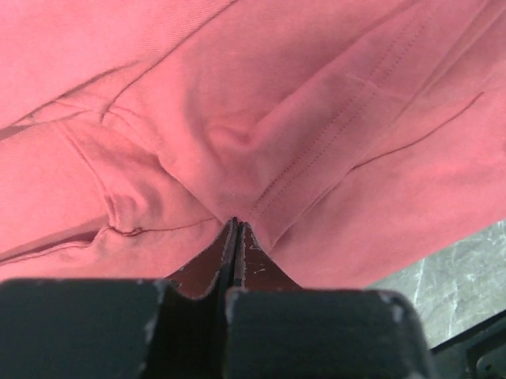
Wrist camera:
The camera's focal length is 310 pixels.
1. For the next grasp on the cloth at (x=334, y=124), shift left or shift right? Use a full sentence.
To grasp the cloth at (x=334, y=124), the jaws have to slide right.
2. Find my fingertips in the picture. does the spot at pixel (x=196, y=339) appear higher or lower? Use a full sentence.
In the picture, the spot at pixel (x=196, y=339) appears lower than the fingertips.
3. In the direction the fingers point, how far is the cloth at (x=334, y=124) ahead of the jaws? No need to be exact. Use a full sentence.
Depth-wise, along the approach, the cloth at (x=334, y=124) lies in front of the fingers by 4 cm.
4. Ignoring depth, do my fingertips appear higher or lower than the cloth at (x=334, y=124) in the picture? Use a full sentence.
In the picture, the fingertips appear lower than the cloth at (x=334, y=124).
